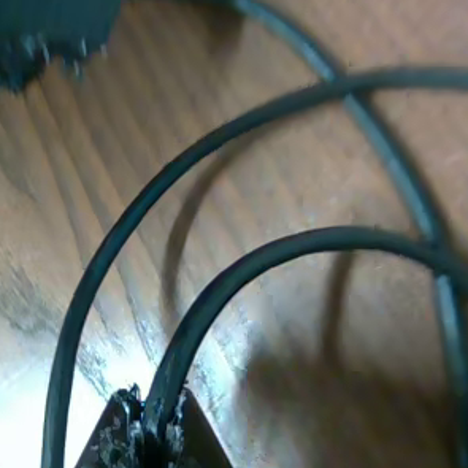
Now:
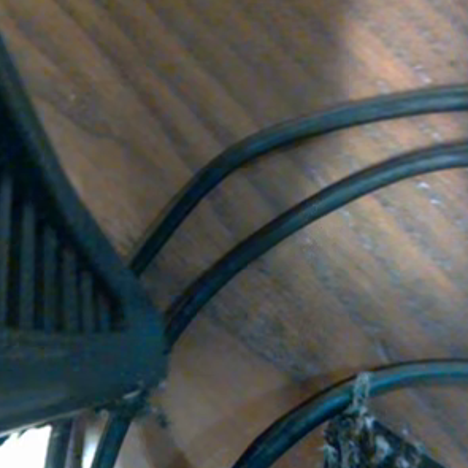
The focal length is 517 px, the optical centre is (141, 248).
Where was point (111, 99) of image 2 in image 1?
[33, 179]
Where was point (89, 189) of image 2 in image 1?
[3, 241]
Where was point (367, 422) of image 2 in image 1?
on the gripper
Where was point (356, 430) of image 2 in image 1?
on the gripper
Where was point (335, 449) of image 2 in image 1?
on the gripper
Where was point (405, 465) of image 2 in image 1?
on the gripper
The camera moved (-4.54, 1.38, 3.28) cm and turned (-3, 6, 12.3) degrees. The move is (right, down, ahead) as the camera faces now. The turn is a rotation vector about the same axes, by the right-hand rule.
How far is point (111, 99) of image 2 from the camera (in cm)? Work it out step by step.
In image 1: (33, 179)
Lens distortion: small
With the camera's turn undone = (33, 179) rotated by (3, -6, -12.3) degrees = (-41, 180)
Parallax in x = -41 - 111 = -152 px
Pixels from centre = -41 - 141 = -182 px
Depth = (focal length * move right - pixels from centre * move ahead) / parallax = (517 * (-4.54) - (-182) * 3.28) / (-152) = (-2347.18 - (-596.96)) / (-152) = -1750.22 / (-152) = 11.5 cm
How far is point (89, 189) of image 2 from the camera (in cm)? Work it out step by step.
In image 1: (3, 241)
Lens distortion: small
With the camera's turn undone = (3, 241) rotated by (3, -6, -12.3) degrees = (-58, 250)
Parallax in x = -58 - 89 = -147 px
Pixels from centre = -58 - 141 = -199 px
Depth = (focal length * move right - pixels from centre * move ahead) / parallax = (517 * (-4.54) - (-199) * 3.28) / (-147) = (-2347.18 - (-652.72)) / (-147) = -1694.46 / (-147) = 11.5 cm
